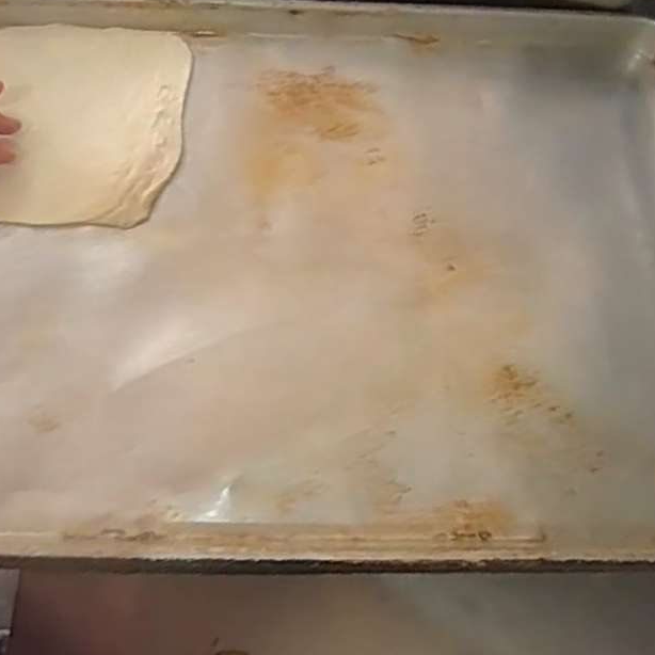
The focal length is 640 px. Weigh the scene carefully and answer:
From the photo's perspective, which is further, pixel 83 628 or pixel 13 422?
pixel 83 628

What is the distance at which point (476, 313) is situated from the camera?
1.418ft

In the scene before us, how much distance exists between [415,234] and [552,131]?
15.9 centimetres

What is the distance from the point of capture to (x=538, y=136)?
0.498 meters

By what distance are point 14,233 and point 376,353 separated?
10.22 inches

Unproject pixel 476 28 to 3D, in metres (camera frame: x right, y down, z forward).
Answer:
(0.124, -0.251, 0.503)

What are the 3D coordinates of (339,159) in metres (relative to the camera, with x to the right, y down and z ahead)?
(0.010, -0.129, 0.469)

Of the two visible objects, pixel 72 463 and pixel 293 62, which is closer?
pixel 72 463

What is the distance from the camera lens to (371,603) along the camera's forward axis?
45.3cm

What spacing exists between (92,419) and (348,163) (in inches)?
9.76

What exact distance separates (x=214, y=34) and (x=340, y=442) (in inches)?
13.52

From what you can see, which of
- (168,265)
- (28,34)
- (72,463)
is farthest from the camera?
(28,34)

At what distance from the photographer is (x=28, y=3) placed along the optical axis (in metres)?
0.480

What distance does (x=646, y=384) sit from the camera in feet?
1.391

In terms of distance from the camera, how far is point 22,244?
0.432 m

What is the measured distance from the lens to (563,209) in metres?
0.468

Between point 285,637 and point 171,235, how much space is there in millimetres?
276

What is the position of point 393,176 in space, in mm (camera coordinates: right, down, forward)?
(49, -115, 466)

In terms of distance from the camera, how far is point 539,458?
15.87 inches

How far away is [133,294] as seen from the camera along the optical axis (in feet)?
1.393

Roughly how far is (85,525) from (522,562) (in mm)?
238

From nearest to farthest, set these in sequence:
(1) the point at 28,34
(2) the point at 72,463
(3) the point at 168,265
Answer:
1. (2) the point at 72,463
2. (3) the point at 168,265
3. (1) the point at 28,34

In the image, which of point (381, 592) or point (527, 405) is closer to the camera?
point (527, 405)
